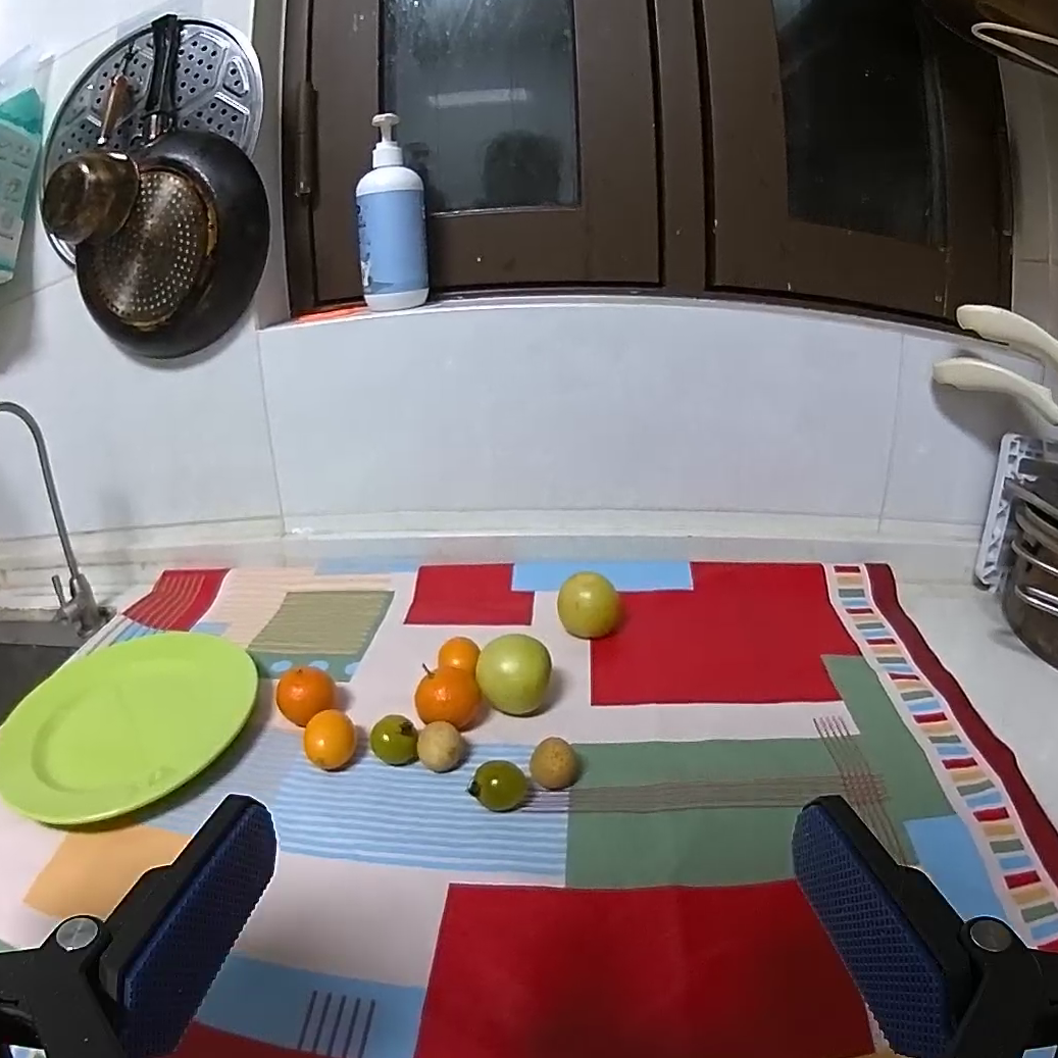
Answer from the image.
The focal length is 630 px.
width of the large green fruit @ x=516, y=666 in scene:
45 millimetres
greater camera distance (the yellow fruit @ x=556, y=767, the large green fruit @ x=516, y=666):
The large green fruit
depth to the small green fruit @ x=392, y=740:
352 millimetres
